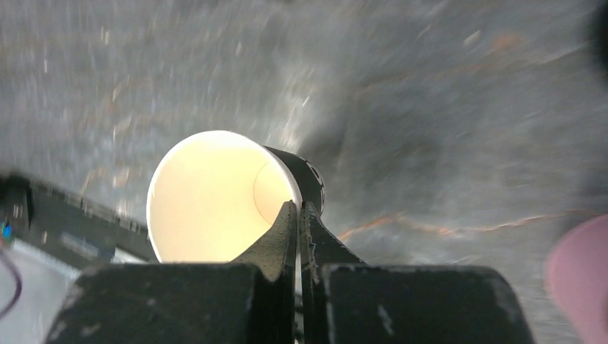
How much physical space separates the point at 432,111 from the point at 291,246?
0.196 m

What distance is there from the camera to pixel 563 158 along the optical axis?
0.220 metres

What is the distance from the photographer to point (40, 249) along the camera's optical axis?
0.468 meters

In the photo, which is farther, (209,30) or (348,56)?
(209,30)

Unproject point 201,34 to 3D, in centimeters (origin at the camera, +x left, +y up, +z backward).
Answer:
(9.7, 13.2, -29.4)

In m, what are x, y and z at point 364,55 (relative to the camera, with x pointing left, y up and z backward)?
(-0.050, 0.095, -0.249)

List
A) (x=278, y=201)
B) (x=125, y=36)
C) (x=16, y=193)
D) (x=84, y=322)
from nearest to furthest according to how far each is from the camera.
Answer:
1. (x=84, y=322)
2. (x=278, y=201)
3. (x=125, y=36)
4. (x=16, y=193)

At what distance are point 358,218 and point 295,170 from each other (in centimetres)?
13.1

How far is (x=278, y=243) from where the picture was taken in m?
0.093

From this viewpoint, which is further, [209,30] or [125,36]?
[125,36]

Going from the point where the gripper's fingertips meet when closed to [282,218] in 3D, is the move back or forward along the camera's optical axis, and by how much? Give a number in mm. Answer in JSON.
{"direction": "back", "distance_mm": 31}

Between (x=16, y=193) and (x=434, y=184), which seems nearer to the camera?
(x=434, y=184)

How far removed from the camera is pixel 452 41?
0.740ft

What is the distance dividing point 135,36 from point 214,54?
9.8cm

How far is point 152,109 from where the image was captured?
0.336 meters

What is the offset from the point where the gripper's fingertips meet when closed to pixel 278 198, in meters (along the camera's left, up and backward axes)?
(0.015, -0.001, -0.067)

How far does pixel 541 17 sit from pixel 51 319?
73.5cm

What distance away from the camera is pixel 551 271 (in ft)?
0.782

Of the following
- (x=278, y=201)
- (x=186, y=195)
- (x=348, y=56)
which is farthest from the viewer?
(x=348, y=56)

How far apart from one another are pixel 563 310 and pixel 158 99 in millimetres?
406

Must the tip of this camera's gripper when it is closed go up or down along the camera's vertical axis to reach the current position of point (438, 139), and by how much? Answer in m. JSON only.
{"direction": "up", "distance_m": 0.044}

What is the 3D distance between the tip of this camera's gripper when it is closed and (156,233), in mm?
77

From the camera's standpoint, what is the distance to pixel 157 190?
159 millimetres

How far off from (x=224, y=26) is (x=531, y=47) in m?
0.245

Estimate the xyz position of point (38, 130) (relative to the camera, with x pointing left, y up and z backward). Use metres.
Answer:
(0.352, 0.057, -0.409)

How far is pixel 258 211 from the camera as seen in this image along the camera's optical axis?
8.89 inches

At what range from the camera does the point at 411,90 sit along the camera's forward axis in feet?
0.797
